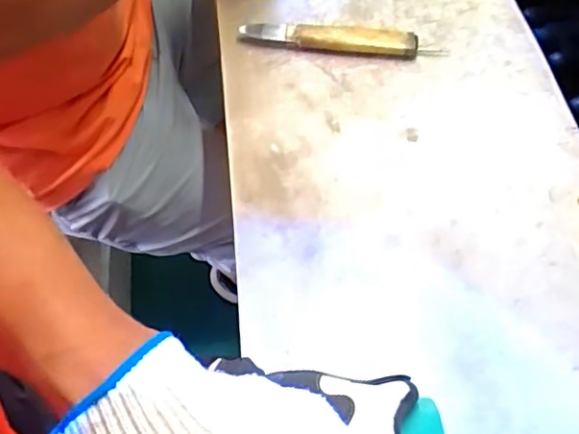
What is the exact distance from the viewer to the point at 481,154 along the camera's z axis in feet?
1.567

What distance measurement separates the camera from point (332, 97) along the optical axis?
51.5 cm

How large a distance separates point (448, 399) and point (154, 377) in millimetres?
215

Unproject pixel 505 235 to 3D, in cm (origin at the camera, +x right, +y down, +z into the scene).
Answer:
(16.5, 1.4, 43.9)

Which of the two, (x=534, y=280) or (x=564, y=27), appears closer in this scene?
(x=534, y=280)

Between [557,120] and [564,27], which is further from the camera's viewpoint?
[564,27]

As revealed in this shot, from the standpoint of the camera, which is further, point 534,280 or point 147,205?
point 147,205

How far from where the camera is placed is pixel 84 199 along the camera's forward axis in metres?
0.639

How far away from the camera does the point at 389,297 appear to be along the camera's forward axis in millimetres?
414

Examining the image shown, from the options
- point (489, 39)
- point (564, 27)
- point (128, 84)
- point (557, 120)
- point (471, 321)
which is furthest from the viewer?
point (128, 84)

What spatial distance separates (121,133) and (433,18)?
0.364 m

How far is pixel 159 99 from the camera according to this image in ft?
2.341

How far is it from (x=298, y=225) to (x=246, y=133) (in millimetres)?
104

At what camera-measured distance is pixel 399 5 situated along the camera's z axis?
579mm

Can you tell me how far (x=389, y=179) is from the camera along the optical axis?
46.4cm

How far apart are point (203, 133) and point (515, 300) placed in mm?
450

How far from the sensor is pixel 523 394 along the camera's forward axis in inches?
14.81

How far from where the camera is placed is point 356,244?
17.17 inches

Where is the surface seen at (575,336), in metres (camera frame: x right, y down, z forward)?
(0.195, 0.082, 0.394)

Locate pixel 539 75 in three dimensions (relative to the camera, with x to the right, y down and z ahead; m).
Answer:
(0.225, -0.128, 0.519)

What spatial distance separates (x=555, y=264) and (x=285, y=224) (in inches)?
7.98

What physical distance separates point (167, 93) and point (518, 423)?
0.545 metres

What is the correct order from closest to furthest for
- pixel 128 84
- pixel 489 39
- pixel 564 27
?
pixel 489 39, pixel 564 27, pixel 128 84
